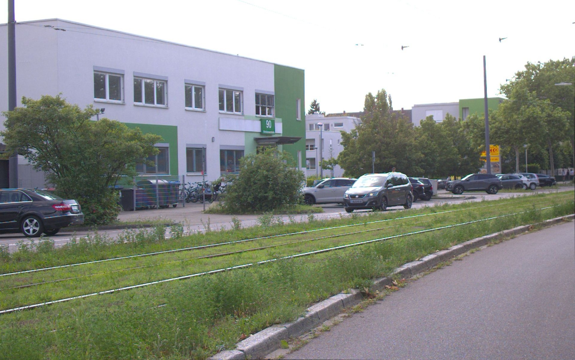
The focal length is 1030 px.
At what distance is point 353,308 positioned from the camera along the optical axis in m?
10.9

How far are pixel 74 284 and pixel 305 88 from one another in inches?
2401

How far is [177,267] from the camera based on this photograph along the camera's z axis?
1666 centimetres

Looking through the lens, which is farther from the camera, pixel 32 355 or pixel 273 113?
pixel 273 113

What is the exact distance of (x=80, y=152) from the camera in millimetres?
35916

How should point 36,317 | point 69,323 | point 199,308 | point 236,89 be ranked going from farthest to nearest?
point 236,89, point 36,317, point 69,323, point 199,308

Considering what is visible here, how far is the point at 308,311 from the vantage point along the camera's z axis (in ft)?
31.1

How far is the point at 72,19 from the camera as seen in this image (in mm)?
50205

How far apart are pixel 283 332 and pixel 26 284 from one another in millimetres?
6897

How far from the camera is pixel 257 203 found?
46.3 metres

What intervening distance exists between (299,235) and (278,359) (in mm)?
16757

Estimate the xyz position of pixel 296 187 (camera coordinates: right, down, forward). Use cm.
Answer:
(51, 52, 4618)

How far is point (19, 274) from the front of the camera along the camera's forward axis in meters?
16.0

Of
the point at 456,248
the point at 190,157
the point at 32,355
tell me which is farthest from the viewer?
the point at 190,157

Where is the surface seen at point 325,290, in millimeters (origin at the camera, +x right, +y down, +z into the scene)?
(429, 1208, 10931)

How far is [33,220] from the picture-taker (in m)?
29.8

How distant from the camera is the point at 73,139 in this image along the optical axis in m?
34.7

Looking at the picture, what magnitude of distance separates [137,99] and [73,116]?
20780 mm

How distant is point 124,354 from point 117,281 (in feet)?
24.4

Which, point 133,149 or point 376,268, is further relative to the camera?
point 133,149

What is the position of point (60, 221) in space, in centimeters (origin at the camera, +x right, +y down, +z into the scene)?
(-653, 131, 2982)

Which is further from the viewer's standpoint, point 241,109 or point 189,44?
point 241,109

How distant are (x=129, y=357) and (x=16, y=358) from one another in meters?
0.77
